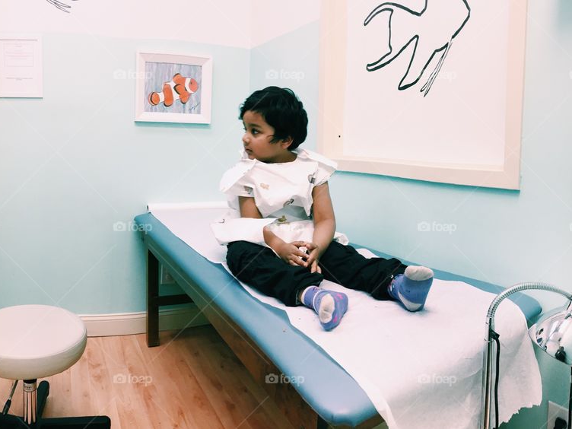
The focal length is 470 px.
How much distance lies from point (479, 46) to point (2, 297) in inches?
91.6

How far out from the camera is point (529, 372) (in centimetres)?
103

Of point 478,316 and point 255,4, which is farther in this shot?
point 255,4

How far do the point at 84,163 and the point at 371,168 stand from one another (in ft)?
4.75

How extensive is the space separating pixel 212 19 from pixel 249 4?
24 cm

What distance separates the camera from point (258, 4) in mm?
2526

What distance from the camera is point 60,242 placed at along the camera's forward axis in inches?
91.9

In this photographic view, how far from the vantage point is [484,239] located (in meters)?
1.35

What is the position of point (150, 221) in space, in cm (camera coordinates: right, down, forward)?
(-63, 3, 216)

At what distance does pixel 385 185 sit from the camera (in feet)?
5.60

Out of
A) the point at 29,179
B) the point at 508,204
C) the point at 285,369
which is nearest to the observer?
the point at 285,369

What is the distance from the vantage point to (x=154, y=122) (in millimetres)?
2433

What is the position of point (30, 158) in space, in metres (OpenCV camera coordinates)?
(-1.23, -0.27, 2.24)

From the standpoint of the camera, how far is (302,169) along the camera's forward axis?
60.2 inches

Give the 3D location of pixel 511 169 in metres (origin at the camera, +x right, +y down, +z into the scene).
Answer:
(0.59, -0.12, 1.26)

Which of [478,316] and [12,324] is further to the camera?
[12,324]

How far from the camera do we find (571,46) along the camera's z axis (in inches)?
44.0

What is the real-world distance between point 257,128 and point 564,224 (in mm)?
893

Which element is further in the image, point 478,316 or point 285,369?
point 478,316

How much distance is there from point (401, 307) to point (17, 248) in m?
1.96

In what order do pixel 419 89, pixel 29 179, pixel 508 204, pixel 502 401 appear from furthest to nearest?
pixel 29 179
pixel 419 89
pixel 508 204
pixel 502 401

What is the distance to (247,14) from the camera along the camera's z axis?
2607mm

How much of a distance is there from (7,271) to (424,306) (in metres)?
2.05
